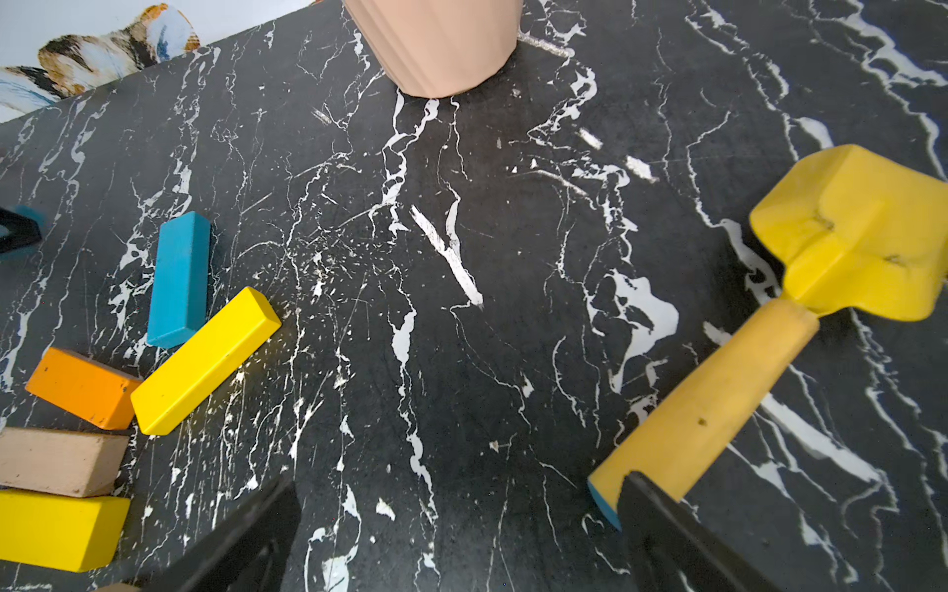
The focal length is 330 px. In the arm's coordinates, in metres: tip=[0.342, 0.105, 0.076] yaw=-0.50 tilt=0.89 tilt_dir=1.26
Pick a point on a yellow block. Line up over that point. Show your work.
Yellow block: at (206, 359)
Spot straight below the gripper: (493, 476)
Gap right in the image ~ -0.164 m
Gap up in the image ~ 0.054 m
Image right, in the arm's axes = (cos(yaw), sin(yaw)) = (cos(-0.50), sin(-0.50)) = (0.878, -0.479)
Image up, in the arm's axes = (-sin(yaw), cos(yaw)) = (0.479, 0.878)
Move = gap right * image right + gap up * image up = -0.164 * (0.878, -0.479) + 0.054 * (0.479, 0.878) = (-0.118, 0.126) m
New position = tip + move = (0.342, 0.105) + (-0.118, 0.126) = (0.224, 0.231) m
Distance to move = sqrt((-0.118)**2 + 0.126**2) = 0.173 m
Lined up before moving (within 0.02 m)? 0.173 >= 0.02, so no
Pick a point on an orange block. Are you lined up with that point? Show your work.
Orange block: at (81, 388)
Spot straight below the gripper: (493, 476)
Gap right in the image ~ -0.258 m
Gap up in the image ~ 0.041 m
Image right, in the arm's axes = (cos(yaw), sin(yaw)) = (cos(-0.50), sin(-0.50)) = (0.878, -0.479)
Image up, in the arm's axes = (-sin(yaw), cos(yaw)) = (0.479, 0.878)
Move = gap right * image right + gap up * image up = -0.258 * (0.878, -0.479) + 0.041 * (0.479, 0.878) = (-0.207, 0.160) m
New position = tip + move = (0.342, 0.105) + (-0.207, 0.160) = (0.135, 0.265) m
Distance to move = sqrt((-0.207)**2 + 0.160**2) = 0.262 m
Lined up (within 0.02 m)? 0.262 >= 0.02, so no
